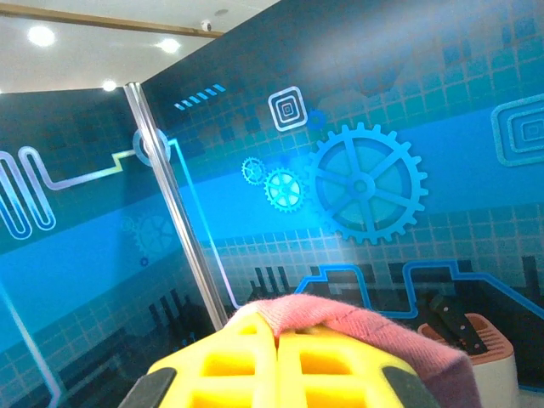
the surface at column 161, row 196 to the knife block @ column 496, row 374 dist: 0.941 m
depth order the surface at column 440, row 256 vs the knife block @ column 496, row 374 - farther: the surface at column 440, row 256
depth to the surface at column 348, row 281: 0.869 m
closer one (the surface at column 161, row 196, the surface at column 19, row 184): the surface at column 19, row 184
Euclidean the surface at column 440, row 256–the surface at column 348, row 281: 0.241 m
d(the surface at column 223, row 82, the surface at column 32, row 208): 0.549 m
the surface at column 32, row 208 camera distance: 0.761 m
